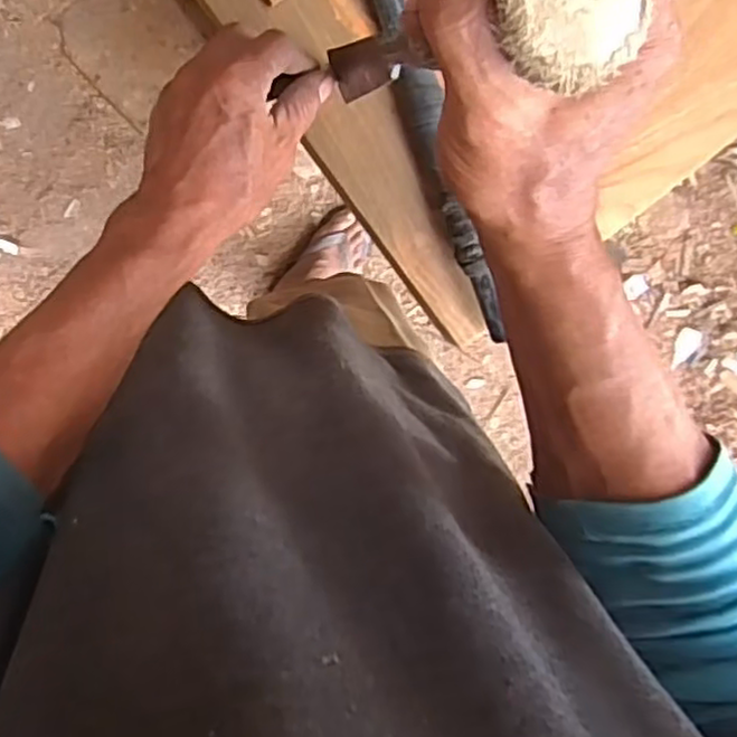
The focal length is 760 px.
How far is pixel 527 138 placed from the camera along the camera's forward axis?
10.17 inches

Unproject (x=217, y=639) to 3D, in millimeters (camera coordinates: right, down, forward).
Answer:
(-47, 79, 238)

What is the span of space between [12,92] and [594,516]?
1120 millimetres

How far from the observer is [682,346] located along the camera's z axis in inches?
64.79

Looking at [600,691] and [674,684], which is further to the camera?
[674,684]

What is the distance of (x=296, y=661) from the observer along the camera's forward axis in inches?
9.19

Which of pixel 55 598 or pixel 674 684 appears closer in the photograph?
pixel 55 598

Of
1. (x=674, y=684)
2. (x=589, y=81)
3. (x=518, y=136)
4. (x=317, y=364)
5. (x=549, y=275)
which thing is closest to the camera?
(x=589, y=81)

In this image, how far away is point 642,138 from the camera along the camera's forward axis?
0.556 meters

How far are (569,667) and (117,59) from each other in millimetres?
433

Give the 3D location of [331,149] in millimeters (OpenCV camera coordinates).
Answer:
(-25, -150, 503)

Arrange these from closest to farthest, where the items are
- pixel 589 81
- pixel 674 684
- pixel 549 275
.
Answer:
pixel 589 81, pixel 549 275, pixel 674 684

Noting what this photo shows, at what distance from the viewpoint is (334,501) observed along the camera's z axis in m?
0.329

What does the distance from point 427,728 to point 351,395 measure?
0.655 ft

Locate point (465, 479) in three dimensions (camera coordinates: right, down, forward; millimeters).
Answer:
(44, 50, 393)

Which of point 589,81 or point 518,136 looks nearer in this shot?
point 589,81

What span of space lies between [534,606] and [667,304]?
1401 mm

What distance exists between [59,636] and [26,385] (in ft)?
0.411

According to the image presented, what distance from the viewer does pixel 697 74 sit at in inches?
21.80

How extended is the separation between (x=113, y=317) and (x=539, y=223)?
0.200 metres

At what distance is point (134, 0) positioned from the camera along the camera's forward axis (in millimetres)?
470

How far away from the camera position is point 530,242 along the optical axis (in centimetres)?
29.5

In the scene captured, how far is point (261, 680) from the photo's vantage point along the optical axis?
0.223 m
